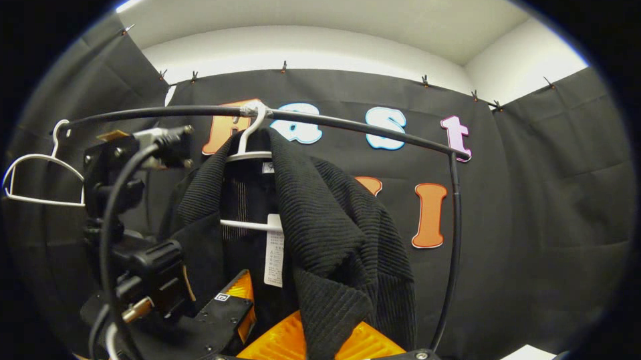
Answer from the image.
depth at point (466, 284) ... 27.7 inches.
viewer distance to point (333, 234) ... 5.6 inches.
farther one between point (400, 176) and point (452, 151) ... Point (400, 176).
